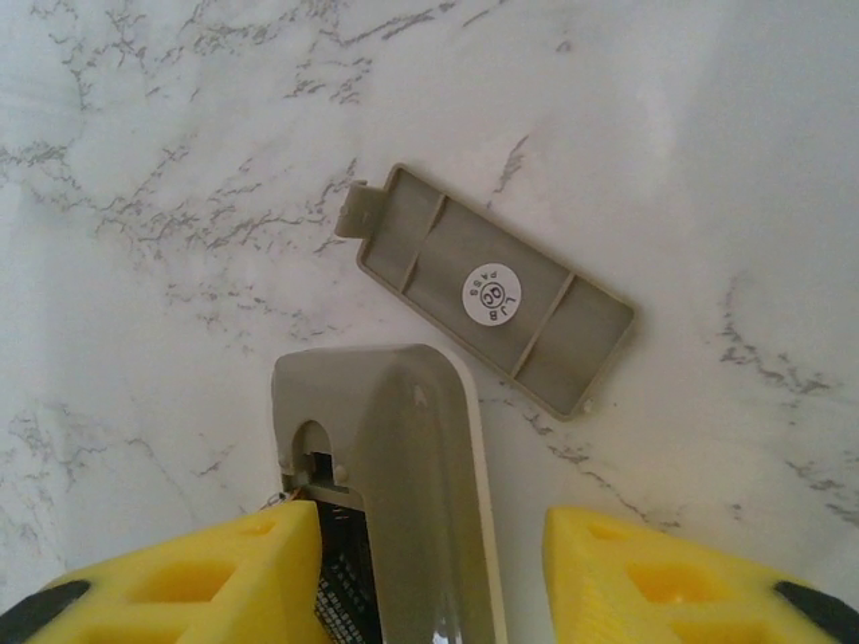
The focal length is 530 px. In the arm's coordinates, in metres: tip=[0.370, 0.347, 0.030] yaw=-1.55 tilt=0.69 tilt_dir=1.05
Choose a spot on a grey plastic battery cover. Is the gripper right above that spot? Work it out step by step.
Grey plastic battery cover: at (498, 290)
Spot straight below the gripper: (432, 530)
Offset right in the picture ~ 0.006 m
Offset up in the picture ~ 0.043 m
Picture right, in the arm's axes = (cos(yaw), sin(yaw)) = (cos(-1.55), sin(-1.55)) = (0.021, -1.000)
Picture up, in the arm's axes = (-sin(yaw), cos(yaw)) = (1.000, 0.021)
Move = offset right * picture right + offset up * picture up = 0.006 * (0.021, -1.000) + 0.043 * (1.000, 0.021) = (0.043, -0.005) m
Target = tip + move = (0.370, 0.347) + (0.043, -0.005) = (0.413, 0.342) m
Distance to move = sqrt(0.043**2 + (-0.005)**2) = 0.043 m
Lined up (within 0.02 m)? 0.043 >= 0.02, so no
